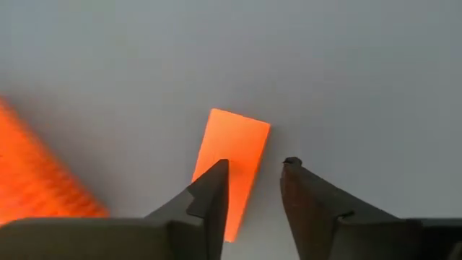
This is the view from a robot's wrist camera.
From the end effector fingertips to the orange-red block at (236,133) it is 20 millimetres.
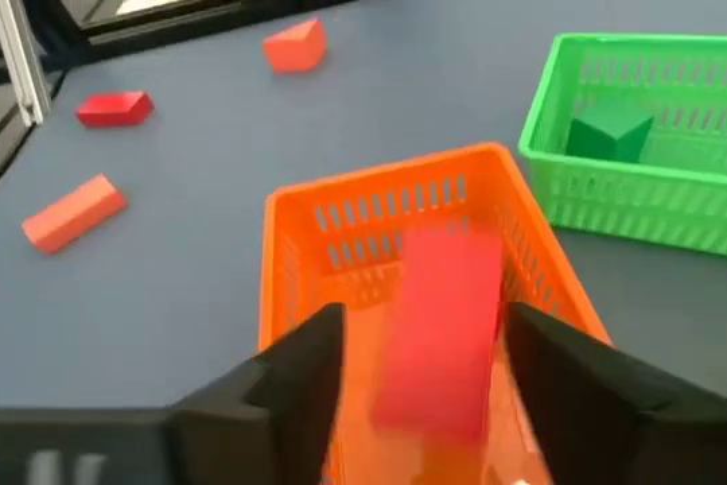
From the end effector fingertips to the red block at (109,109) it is 403 millimetres.
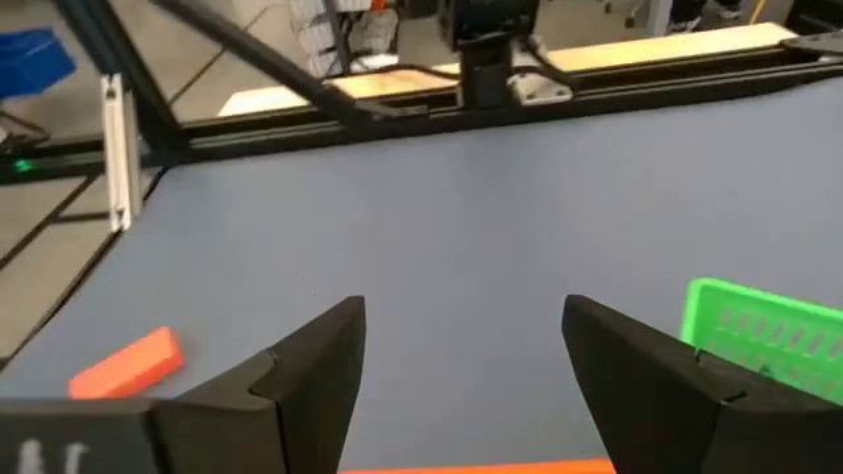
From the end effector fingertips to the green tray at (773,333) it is 176 millimetres.
